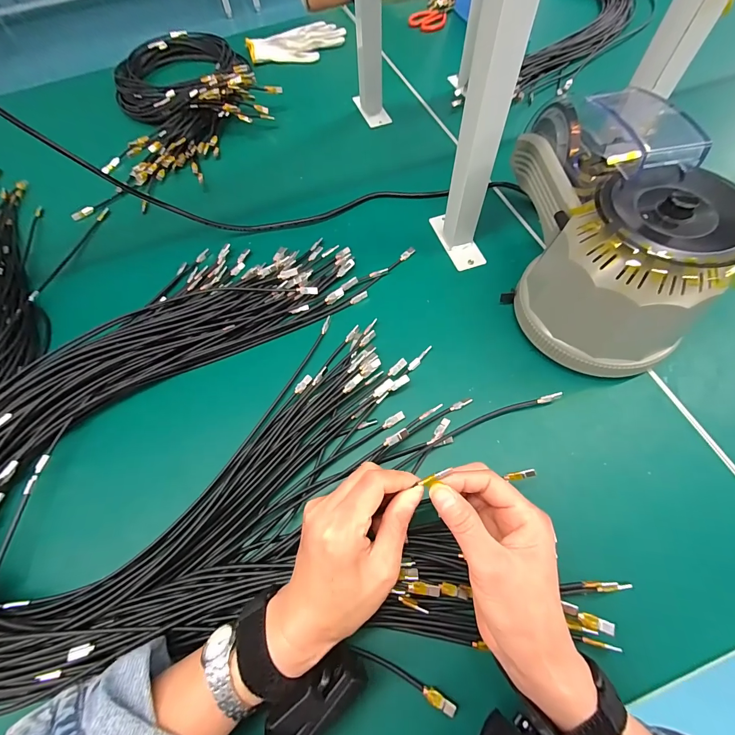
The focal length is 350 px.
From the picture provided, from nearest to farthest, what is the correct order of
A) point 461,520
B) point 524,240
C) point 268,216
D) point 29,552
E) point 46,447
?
point 461,520
point 29,552
point 46,447
point 524,240
point 268,216

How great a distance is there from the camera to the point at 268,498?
1.086 ft

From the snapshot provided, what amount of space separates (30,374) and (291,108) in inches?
22.38

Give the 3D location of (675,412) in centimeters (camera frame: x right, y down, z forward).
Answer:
(30.2, 4.4, 34.4)

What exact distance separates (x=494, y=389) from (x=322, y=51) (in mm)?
787

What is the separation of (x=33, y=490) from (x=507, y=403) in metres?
0.473

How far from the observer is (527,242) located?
45.3 centimetres

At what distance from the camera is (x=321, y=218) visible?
0.494 metres

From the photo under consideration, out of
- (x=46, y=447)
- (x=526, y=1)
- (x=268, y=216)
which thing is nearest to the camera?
(x=526, y=1)

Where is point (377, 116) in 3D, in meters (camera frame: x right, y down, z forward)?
(0.017, -0.425, 0.595)

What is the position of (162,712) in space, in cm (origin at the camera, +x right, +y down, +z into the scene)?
(-12.5, 21.0, 21.4)

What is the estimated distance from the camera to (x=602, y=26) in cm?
69.1

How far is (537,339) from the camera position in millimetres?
371

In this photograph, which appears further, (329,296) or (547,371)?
(329,296)

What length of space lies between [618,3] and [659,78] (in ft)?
2.088

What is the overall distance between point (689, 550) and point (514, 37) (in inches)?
17.28

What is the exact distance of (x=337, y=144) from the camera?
601mm

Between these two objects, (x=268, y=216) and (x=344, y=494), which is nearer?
(x=344, y=494)

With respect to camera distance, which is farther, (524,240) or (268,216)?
(268,216)

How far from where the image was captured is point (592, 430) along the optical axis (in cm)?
33.9

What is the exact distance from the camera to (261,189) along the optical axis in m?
0.573

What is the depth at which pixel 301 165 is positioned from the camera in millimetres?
591

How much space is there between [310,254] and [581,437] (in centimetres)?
37.0
